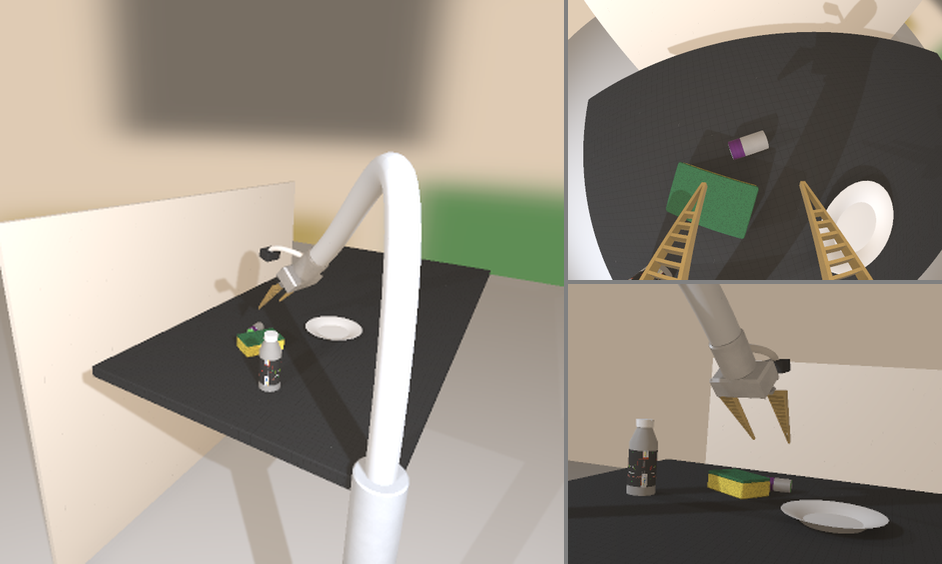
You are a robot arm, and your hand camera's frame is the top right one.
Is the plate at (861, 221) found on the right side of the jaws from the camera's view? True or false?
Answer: true
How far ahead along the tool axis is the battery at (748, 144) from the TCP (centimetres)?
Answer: 8.9 cm forward.
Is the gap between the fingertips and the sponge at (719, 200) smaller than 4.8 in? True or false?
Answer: true
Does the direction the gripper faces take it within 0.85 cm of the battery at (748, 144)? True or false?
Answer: false
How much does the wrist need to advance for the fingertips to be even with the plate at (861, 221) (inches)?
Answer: Something like 0.7 in.
